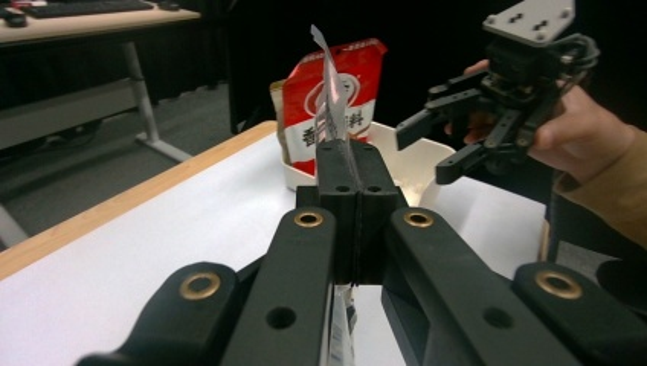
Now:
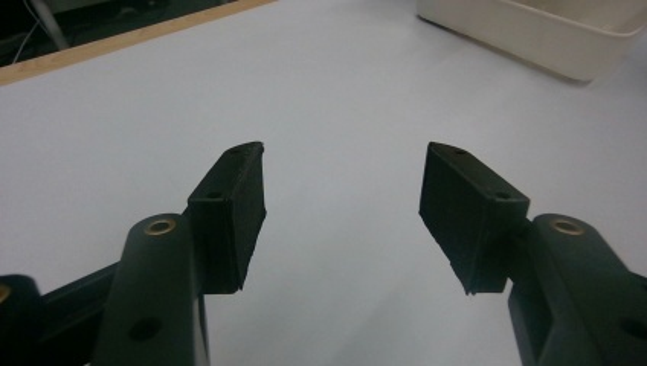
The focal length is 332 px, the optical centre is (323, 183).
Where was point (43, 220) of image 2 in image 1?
out of view
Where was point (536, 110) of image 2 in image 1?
hidden
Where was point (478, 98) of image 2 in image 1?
hidden
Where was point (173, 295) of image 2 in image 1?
on the gripper
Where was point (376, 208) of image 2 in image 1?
out of view
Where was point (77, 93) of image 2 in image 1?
out of view
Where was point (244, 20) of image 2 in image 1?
[145, 212]
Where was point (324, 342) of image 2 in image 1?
out of view
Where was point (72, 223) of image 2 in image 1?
out of view
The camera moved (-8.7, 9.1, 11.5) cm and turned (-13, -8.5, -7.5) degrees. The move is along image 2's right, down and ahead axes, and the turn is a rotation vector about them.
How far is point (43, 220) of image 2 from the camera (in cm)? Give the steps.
Match in image 1: out of view, so can't triangulate
Depth: about 19.0 cm
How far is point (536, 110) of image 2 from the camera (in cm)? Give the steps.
Match in image 1: hidden, so can't triangulate
Depth: about 29.4 cm
